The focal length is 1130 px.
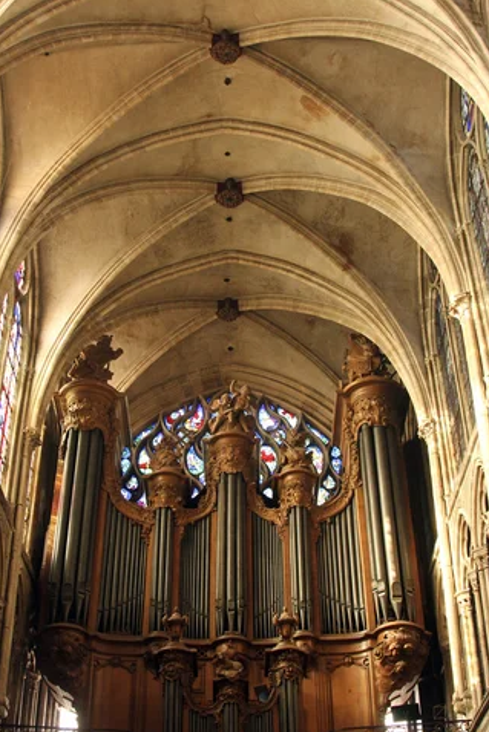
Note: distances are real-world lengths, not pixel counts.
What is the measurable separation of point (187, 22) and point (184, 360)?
9443 mm

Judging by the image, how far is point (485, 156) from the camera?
16.7 meters

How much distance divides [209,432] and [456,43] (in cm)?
1097

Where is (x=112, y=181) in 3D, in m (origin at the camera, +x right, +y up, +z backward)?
(-2.34, 3.28, -20.07)

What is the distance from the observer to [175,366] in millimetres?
25741

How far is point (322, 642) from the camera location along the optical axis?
64.7ft

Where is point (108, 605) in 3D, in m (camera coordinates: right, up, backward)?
(-2.43, -4.27, -20.12)

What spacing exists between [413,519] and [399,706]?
3669 millimetres

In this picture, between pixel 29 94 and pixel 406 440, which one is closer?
pixel 29 94

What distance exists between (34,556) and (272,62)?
9.98m

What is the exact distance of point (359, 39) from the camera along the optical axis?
18.0m

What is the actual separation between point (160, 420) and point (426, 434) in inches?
312

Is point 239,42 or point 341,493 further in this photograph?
point 341,493

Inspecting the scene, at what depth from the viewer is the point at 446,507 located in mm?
18721

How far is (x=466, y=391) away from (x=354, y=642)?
496 cm

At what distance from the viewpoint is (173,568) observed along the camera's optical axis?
20.7 meters

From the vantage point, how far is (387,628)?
1895cm

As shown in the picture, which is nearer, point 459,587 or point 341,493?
point 459,587

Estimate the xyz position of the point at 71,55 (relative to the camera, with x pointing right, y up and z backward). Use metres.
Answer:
(-2.75, 4.93, -17.96)

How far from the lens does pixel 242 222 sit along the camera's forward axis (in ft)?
72.1

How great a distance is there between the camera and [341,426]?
77.1ft
